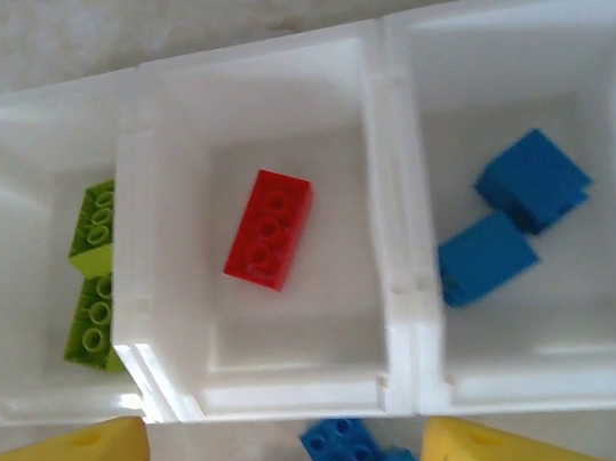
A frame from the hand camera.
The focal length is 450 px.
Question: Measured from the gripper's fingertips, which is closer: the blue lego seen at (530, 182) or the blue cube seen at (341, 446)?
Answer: The blue cube.

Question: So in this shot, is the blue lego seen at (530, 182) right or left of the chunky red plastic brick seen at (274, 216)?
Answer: Right.

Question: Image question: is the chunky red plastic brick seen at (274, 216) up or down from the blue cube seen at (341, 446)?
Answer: Up.

